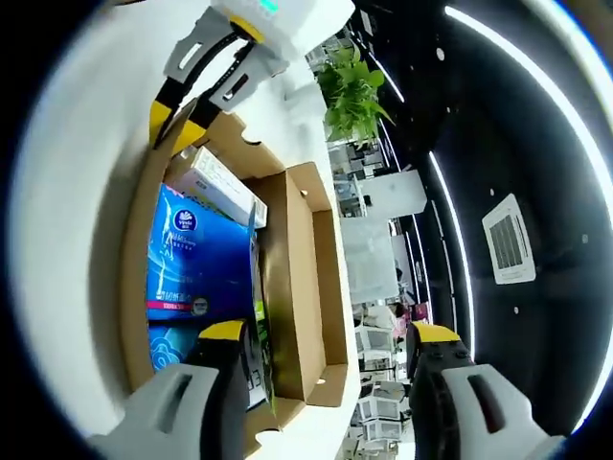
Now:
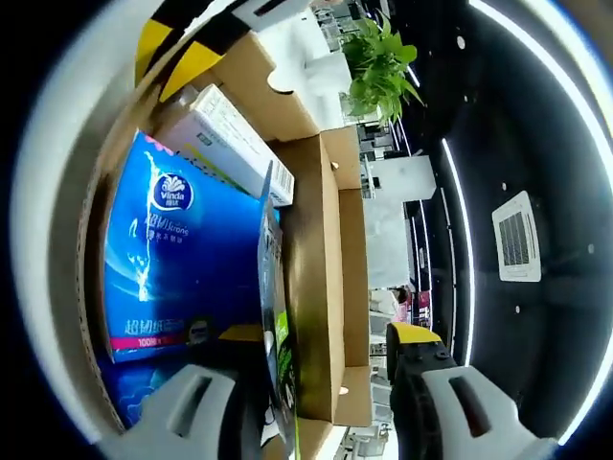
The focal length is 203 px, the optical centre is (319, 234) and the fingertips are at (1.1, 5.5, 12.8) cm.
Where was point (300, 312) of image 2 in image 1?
[271, 305]
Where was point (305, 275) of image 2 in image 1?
[273, 277]
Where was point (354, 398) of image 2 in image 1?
[330, 386]
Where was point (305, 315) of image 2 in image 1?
[275, 307]
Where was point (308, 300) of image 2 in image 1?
[277, 295]
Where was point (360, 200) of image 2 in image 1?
[332, 220]
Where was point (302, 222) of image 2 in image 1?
[273, 239]
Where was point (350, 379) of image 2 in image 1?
[329, 374]
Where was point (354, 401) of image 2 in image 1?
[329, 388]
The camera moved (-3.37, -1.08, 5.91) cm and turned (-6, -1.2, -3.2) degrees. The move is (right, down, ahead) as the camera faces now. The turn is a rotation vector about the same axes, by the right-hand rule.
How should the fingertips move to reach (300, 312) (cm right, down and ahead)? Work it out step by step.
In image 1: (271, 305)
Lens distortion: small
Corrected for the turn = (271, 305) rotated by (6, 1.2, 3.2) degrees = (274, 279)
Parallax in y = 279 − 312 = -33 px
Pixels from centre = 279 − 234 = 45 px
Depth = (focal length × move down − pixels from centre × move ahead) ÷ parallax = (203 × (-1.08) − 45 × 5.91) ÷ (-33) = (-219.24 − 265.95) ÷ (-33) = -485.19 ÷ (-33) = 14.7 cm
Right of the camera ≈ -1.5 cm
Down from the camera ≈ 6.0 cm
From the fingertips = (right, down, depth) − fingertips = (-1.5, 6.0, 14.7) − (1.1, 5.5, 12.8) = (-2.6, 0.5, 1.9) cm
Is that point where the fingertips would close? no
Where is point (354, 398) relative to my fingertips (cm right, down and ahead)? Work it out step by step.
In image 1: (330, 386)
Lens distortion: too large to triangulate
Depth by eye ≈ 17.7 cm
Right of the camera ≈ 4.1 cm
Down from the camera ≈ 19.3 cm
From the fingertips = (right, down, depth) − fingertips = (4.1, 19.3, 17.7) − (1.1, 5.5, 12.8) = (3.0, 13.8, 4.9) cm
Is that point where the fingertips would close? no
